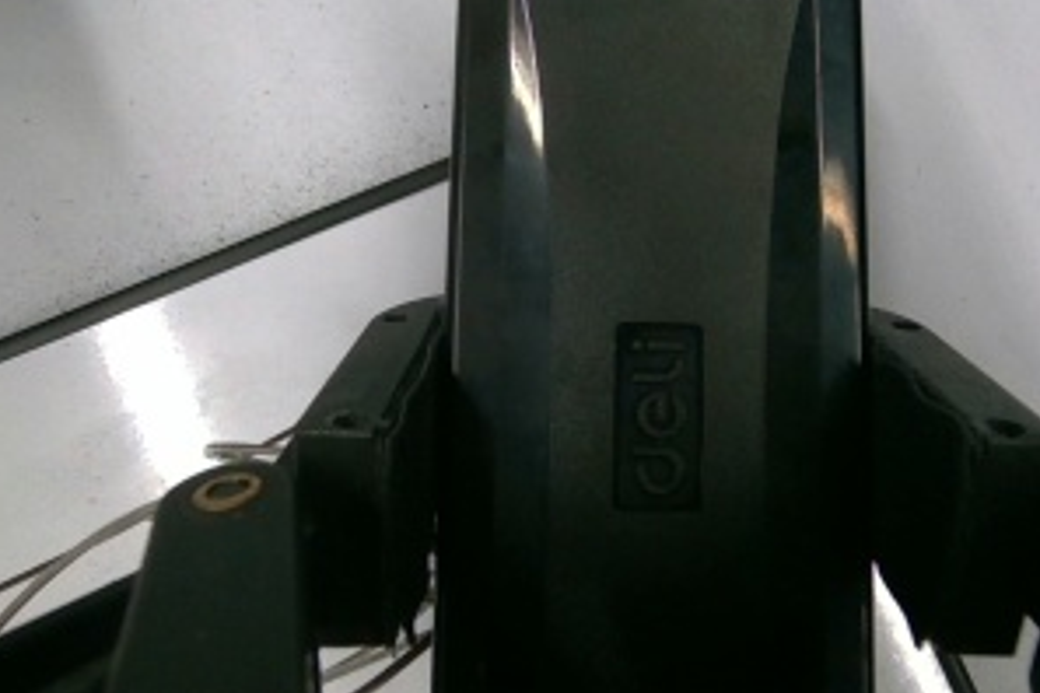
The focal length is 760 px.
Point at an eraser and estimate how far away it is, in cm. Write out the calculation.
Position in the image: (660, 299)
Edge pixels: (449, 309), (866, 309)
Apparent size = 866 - 449 = 417 px
Real size ≈ 4.3 cm
Distance from the camera = focal length · real size / apparent size = 760 · 4.3 / 417 = 7.8 cm
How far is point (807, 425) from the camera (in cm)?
7.7
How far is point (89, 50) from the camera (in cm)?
11.9
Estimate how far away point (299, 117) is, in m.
0.12
